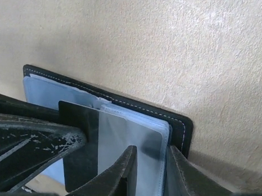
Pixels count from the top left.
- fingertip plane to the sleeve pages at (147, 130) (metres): 0.011
